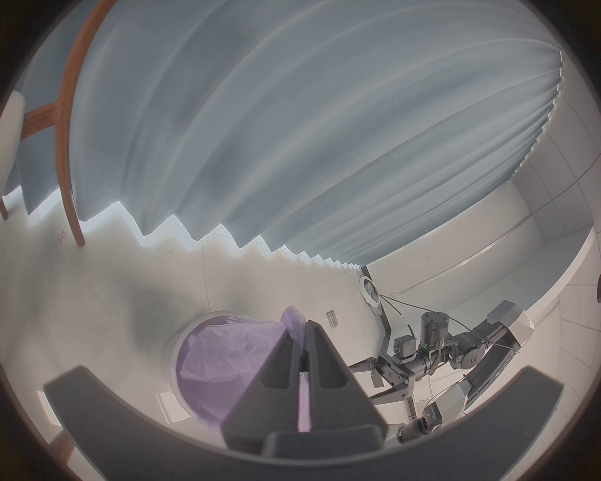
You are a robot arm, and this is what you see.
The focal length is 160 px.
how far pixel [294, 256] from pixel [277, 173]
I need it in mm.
Around 637 mm.
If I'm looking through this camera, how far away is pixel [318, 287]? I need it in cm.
Around 109.3 cm.
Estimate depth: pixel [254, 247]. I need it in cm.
Around 78.8 cm.
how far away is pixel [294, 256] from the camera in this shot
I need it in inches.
Around 41.0 in.
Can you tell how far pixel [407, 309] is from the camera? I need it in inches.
Around 74.2 in.
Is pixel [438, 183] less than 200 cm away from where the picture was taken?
Yes.
